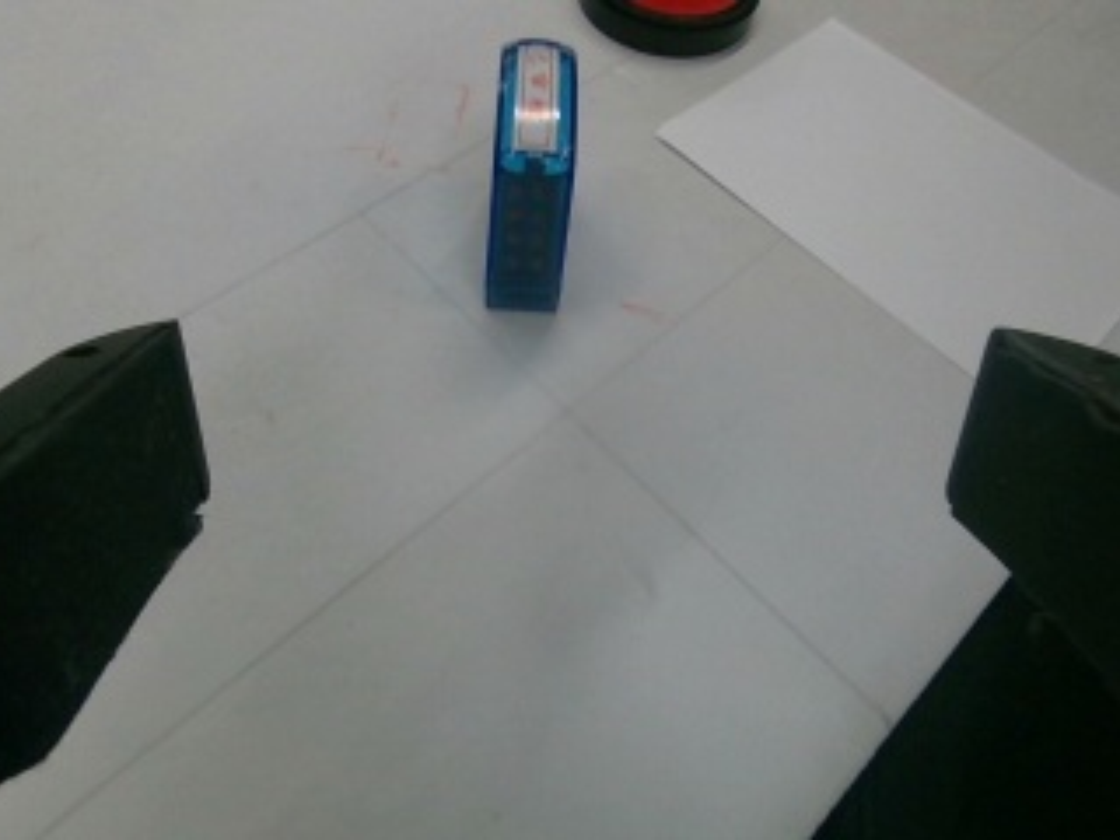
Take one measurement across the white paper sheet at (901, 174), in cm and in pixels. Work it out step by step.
Actual size: about 14.6 cm
Edges: (760, 68), (1107, 328)
Size in the image = sqrt((1107 - 760)^2 + (328 - 68)^2) = 434 px
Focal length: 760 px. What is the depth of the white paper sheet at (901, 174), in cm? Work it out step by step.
Distance from the camera = focal length * actual size / size in the image = 760 * 14.6 / 434 = 25.6 cm
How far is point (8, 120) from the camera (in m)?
0.24
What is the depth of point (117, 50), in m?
0.26
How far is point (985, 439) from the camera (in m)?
0.08
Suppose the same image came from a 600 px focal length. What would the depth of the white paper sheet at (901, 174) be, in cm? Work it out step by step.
Distance from the camera = focal length * actual size / size in the image = 600 * 14.6 / 434 = 20.2 cm
